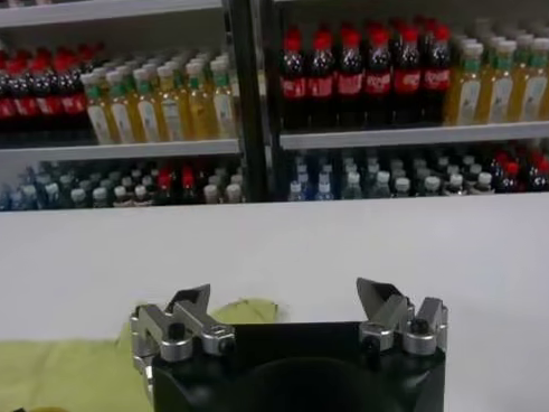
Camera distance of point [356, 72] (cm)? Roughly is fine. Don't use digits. Ninety-three centimetres.
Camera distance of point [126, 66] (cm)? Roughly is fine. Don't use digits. One hundred six centimetres.
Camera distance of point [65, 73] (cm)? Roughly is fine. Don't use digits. One hundred one centimetres.
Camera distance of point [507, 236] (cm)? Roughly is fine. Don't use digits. Forty-two centimetres.
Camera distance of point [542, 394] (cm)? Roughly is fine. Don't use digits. Twenty-six centimetres.
